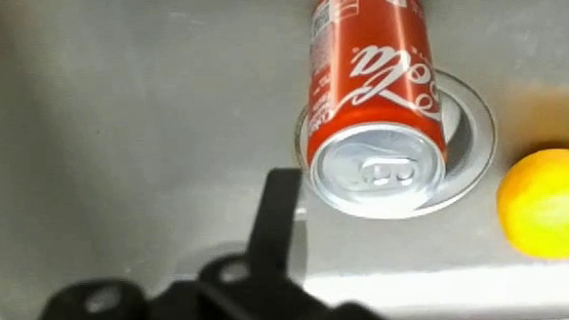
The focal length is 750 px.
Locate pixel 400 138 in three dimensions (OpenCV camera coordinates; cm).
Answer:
(4.5, -0.8, 28.9)

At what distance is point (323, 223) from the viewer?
1.498ft

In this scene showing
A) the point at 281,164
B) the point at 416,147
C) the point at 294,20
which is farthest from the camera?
the point at 281,164

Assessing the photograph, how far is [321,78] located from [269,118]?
3.78 inches

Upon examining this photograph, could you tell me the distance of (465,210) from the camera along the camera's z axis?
0.444m

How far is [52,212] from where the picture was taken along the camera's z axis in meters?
0.403

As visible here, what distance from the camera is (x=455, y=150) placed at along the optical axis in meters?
0.415

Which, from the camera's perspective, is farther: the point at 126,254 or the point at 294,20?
the point at 126,254

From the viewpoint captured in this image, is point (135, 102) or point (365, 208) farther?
point (135, 102)

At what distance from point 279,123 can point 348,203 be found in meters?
0.111

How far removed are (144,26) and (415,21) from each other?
0.443ft

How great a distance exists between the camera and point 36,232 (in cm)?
38.6

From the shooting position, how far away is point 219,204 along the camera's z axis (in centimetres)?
45.5

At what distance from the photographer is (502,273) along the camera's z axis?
0.468m

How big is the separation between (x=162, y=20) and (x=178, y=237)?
0.152m

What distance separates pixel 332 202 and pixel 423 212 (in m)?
0.148

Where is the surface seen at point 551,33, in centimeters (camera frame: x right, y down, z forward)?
(13.4, -6.3, 36.3)

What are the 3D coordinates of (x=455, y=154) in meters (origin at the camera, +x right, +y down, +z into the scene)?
(0.097, -0.003, 0.416)

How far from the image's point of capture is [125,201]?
44.8 cm

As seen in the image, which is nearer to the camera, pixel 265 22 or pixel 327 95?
pixel 327 95

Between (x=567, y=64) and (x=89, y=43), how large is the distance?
242mm

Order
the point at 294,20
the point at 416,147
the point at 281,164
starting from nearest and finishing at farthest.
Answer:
the point at 416,147 → the point at 294,20 → the point at 281,164

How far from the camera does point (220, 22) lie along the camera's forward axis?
14.68 inches
